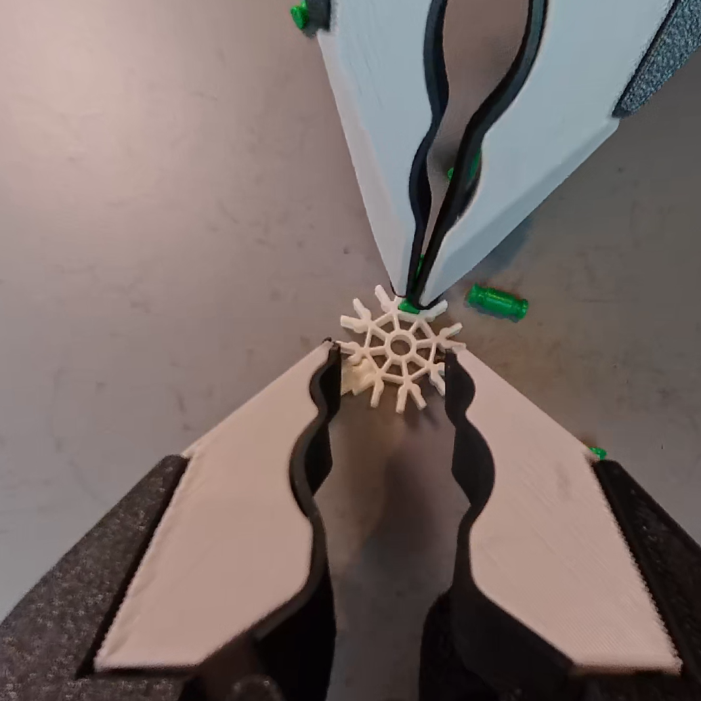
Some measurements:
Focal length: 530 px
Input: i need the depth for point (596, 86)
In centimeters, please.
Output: ~10.2cm.
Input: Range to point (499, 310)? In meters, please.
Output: ~0.158m.
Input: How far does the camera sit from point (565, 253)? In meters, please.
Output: ~0.166m.
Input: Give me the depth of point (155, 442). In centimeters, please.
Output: ~15.5cm.
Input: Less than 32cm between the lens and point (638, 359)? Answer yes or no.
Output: Yes.
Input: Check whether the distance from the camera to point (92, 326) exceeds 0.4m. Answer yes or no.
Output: No.
